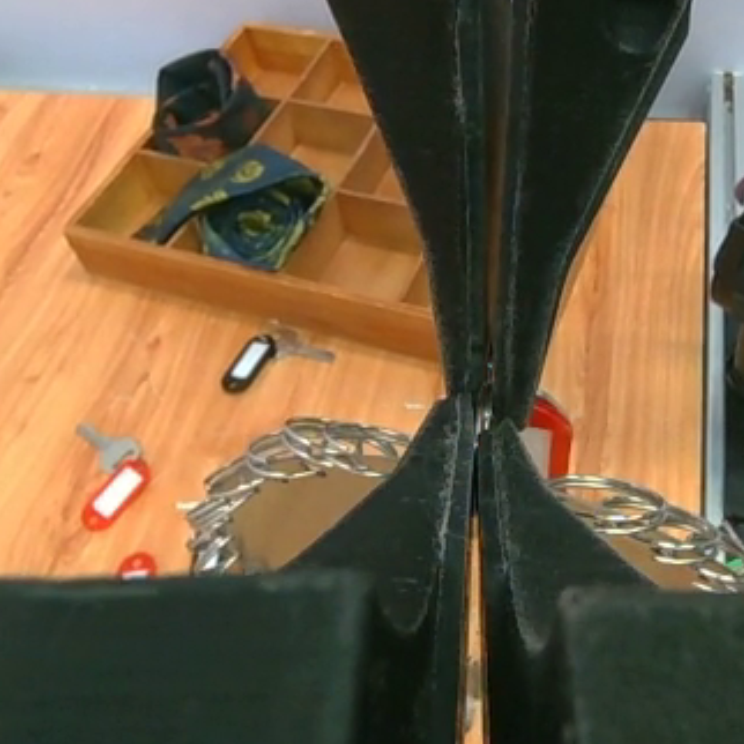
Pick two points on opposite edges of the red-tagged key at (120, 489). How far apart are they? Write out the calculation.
Actual span ~ 4.8 cm
Opposite edges: (89, 528), (143, 462)
Span in pixels = sqrt((143 - 89)**2 + (528 - 462)**2) = 85 px
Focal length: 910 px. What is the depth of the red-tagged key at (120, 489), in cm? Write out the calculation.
Depth = focal length * actual span / span in pixels = 910 * 4.8 / 85 = 51.4 cm
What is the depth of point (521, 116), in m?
0.110
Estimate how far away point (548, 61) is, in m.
0.103
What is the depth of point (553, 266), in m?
0.127
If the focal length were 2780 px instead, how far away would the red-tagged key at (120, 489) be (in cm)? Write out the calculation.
Depth = focal length * actual span / span in pixels = 2780 * 4.8 / 85 = 157.0 cm
